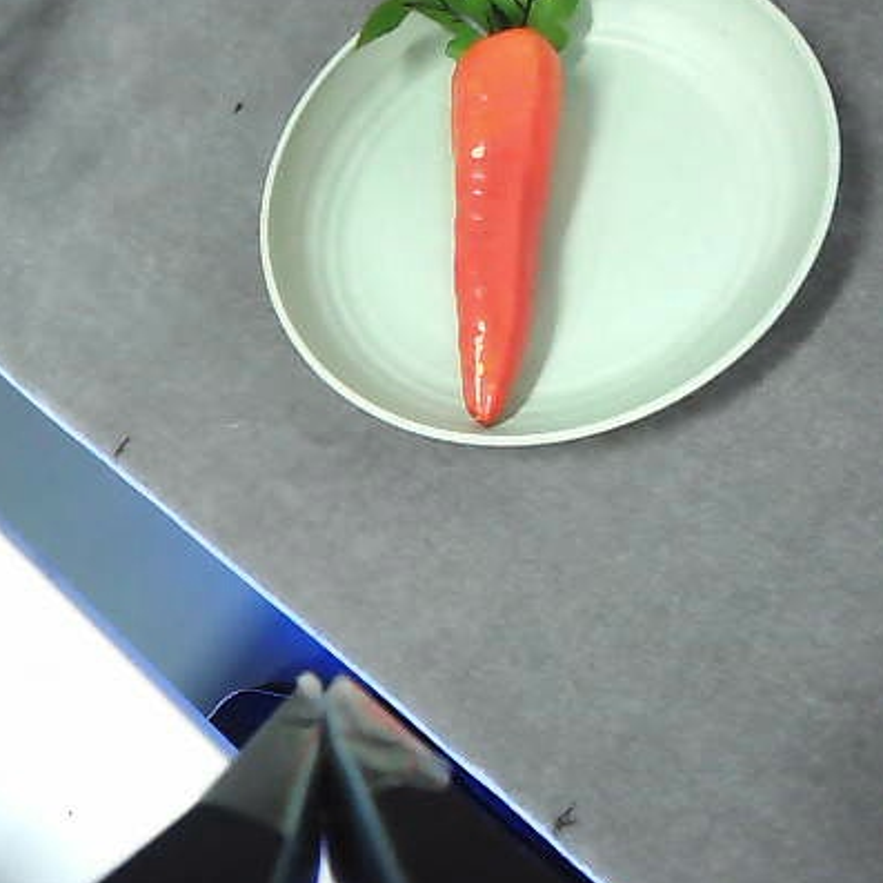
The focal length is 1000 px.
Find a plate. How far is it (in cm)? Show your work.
Position in the image: (686, 230)
Edge pixels: (262, 270), (838, 169)
Span in pixels = √((838 - 262)² + (270 - 169)²) = 585 px
True span ≈ 19.6 cm
Depth = focal length · true span / span in pixels = 1000 · 19.6 / 585 = 33.5 cm
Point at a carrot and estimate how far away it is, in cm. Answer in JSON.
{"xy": [506, 212], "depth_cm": 34.5}
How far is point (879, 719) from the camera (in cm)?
29.2
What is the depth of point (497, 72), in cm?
34.9
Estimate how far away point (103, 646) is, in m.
0.379
